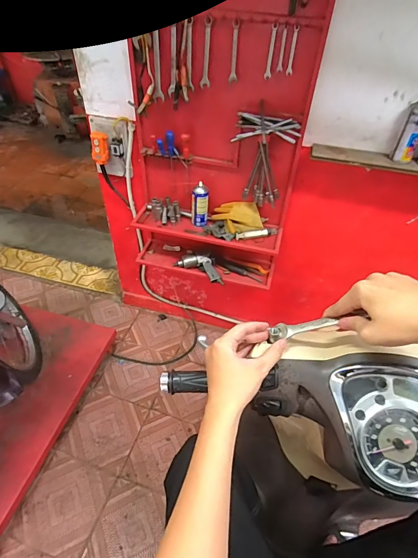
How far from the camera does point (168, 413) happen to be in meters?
1.554

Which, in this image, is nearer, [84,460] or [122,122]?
[122,122]

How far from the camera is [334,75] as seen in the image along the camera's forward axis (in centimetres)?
100.2

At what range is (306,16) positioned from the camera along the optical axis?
0.907 m

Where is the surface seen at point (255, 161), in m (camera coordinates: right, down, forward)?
(0.160, -0.406, 1.195)

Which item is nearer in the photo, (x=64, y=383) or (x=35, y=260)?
(x=64, y=383)

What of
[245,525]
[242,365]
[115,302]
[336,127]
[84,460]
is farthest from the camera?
[115,302]

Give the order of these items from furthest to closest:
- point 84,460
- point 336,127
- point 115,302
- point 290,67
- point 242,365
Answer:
point 115,302, point 84,460, point 336,127, point 290,67, point 242,365

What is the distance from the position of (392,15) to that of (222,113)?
1.655 feet

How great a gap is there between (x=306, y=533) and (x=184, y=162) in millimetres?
1175

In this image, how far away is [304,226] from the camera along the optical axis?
145.5cm

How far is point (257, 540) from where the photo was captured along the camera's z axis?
1.728ft

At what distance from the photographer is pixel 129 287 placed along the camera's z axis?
1877 millimetres

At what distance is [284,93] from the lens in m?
1.042

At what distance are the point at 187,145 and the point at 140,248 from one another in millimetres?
572

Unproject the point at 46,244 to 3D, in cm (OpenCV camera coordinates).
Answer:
(-105.1, -22.3, 224.6)

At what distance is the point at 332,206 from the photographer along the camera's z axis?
1.361 m

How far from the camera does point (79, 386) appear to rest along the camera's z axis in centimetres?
149.9

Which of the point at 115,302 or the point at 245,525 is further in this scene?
the point at 115,302

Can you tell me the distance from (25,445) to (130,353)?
1.920 ft

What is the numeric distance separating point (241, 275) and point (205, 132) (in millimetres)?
577

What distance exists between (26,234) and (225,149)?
166.2 centimetres

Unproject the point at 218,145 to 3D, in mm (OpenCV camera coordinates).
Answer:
(33, -465, 1202)
